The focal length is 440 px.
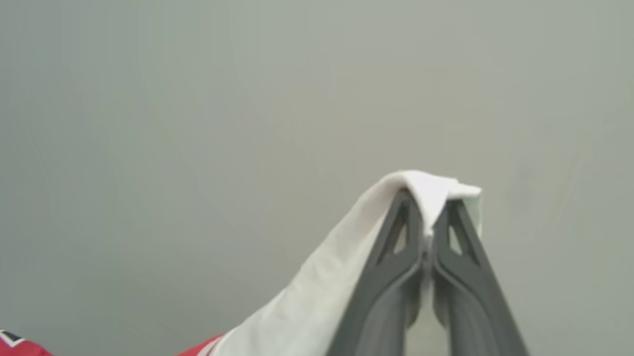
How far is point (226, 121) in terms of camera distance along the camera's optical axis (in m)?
0.470

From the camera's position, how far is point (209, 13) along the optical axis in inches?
17.46

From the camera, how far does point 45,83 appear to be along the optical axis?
1.818 feet

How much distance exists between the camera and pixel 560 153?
0.342m

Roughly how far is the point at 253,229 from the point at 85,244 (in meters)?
0.243

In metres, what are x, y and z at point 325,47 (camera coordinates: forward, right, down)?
(0.405, 0.007, -0.120)

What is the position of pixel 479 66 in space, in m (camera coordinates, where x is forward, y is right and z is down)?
(0.351, 0.137, -0.096)

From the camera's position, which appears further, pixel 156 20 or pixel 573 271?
pixel 156 20

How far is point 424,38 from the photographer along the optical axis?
365 millimetres

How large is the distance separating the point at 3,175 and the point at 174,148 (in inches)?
10.72

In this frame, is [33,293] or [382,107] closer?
[382,107]

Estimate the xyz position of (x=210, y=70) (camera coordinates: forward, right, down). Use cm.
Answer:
(46.1, -10.3, -10.7)

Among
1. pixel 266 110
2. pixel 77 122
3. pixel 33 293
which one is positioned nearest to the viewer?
pixel 266 110

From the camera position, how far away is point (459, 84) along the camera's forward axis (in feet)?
1.191

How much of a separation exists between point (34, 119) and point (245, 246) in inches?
11.72

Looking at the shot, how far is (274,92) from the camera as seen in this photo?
0.439m

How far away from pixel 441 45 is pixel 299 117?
154mm

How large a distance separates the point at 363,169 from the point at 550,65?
0.195 metres

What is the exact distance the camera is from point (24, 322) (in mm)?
717

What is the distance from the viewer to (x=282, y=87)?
1.425 feet

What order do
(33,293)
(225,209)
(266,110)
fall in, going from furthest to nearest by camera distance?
(33,293), (225,209), (266,110)

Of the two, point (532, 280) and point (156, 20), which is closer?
point (532, 280)

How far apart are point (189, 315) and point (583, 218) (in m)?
0.457
